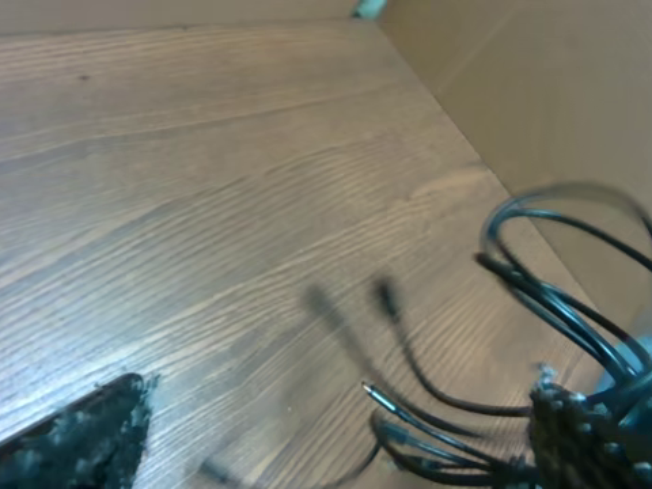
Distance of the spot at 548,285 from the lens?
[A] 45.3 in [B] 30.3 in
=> B
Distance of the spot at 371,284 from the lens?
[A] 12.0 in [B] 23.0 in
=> B
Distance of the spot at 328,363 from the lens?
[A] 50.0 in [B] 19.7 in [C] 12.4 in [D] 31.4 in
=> B
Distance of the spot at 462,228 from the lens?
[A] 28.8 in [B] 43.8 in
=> A
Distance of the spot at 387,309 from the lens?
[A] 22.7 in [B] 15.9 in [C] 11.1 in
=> A
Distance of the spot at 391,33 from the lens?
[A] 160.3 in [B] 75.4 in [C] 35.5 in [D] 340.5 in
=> C
